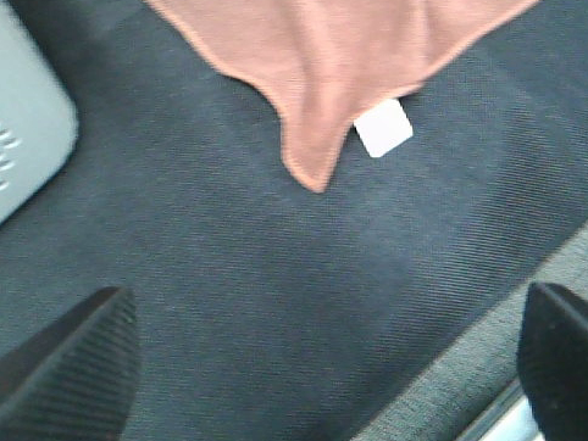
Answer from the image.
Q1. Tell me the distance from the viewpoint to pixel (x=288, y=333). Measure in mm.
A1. 336 mm

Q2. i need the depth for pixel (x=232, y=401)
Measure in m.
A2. 0.328 m

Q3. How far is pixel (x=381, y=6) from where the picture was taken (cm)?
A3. 38.7 cm

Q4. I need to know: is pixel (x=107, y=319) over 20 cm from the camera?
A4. No

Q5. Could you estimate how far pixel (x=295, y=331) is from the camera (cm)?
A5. 33.6 cm

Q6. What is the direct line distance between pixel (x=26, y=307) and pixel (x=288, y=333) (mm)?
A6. 147 mm

